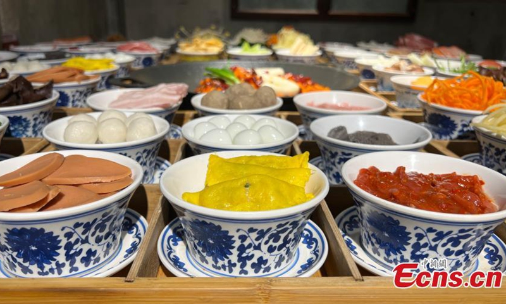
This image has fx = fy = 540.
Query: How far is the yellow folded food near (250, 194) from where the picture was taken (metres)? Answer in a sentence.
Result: I'd say 0.389 m.
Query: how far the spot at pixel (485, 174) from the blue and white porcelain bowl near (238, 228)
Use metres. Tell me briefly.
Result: About 0.216 m.
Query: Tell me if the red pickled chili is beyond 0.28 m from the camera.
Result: yes
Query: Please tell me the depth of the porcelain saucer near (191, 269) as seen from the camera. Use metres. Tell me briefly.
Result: 0.402 m.
